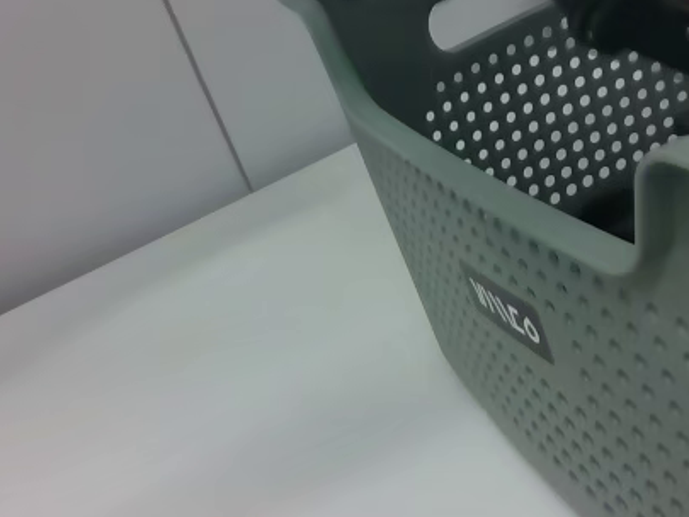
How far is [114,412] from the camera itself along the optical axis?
22.51 inches

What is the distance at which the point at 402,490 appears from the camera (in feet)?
1.419

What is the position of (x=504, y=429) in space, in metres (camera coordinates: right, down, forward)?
(0.066, 0.071, 0.421)

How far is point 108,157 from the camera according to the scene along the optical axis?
2.427ft

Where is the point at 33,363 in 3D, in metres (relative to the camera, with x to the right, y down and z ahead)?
(-0.196, 0.066, 0.660)

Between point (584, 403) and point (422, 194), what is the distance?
0.098m

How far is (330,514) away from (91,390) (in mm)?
221

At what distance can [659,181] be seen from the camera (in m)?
0.198

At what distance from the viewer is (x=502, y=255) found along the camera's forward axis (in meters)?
0.306

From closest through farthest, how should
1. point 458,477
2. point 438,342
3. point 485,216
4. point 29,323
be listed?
point 485,216 < point 458,477 < point 438,342 < point 29,323

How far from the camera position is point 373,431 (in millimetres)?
473

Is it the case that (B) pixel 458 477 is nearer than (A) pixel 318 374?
Yes

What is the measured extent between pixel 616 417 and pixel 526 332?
0.043 meters

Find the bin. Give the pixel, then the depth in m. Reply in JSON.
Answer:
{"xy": [548, 325], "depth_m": 0.302}

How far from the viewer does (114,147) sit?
739mm

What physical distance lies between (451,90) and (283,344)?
0.573 feet

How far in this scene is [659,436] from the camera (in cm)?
27.1

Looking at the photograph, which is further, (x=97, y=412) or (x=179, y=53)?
(x=179, y=53)
